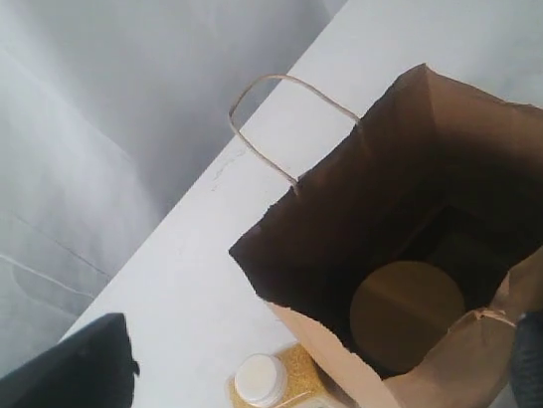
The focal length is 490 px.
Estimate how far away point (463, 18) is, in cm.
76.8
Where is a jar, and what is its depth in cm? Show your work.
Position in the image: (409, 316)
Edge pixels: (363, 352), (438, 269)
Apparent size = sqrt((438 - 363)^2 + (352 - 269)^2) = 112 px
True size ≈ 9.2 cm
Distance from the camera = focal length * true size / apparent size = 490 * 9.2 / 112 = 40.2 cm
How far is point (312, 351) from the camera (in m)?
0.373
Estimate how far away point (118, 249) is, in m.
0.827
